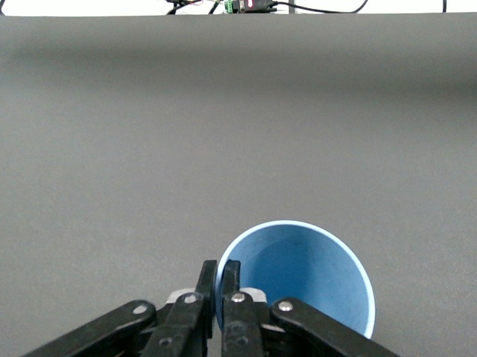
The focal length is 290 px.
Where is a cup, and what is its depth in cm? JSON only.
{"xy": [291, 258], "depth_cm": 17.9}
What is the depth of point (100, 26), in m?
0.493
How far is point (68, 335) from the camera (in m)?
0.098
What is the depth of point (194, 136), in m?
0.346
